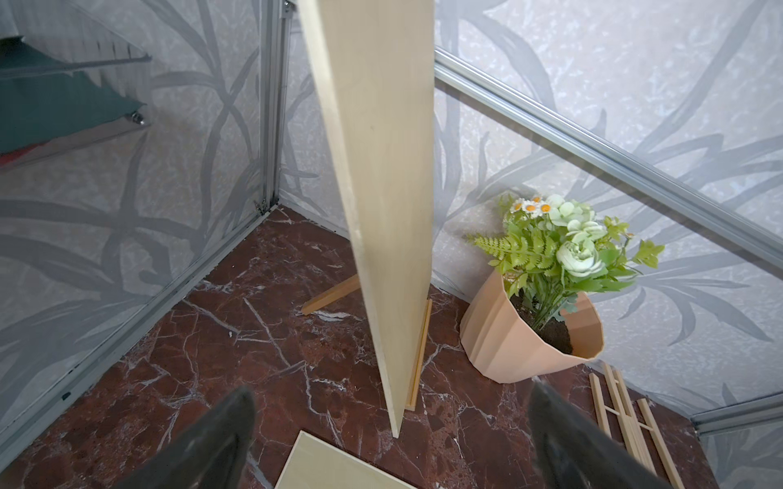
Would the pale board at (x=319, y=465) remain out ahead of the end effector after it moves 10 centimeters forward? yes
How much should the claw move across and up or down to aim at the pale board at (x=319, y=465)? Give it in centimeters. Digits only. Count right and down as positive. -9.4, 32.8
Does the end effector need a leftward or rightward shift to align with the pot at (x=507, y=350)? right
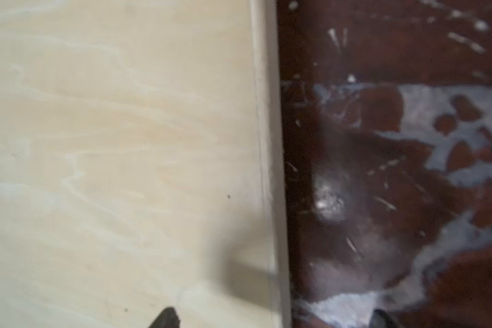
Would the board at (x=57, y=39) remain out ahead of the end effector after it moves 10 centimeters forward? no
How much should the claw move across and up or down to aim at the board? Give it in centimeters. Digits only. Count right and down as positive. -7.5, -7.0
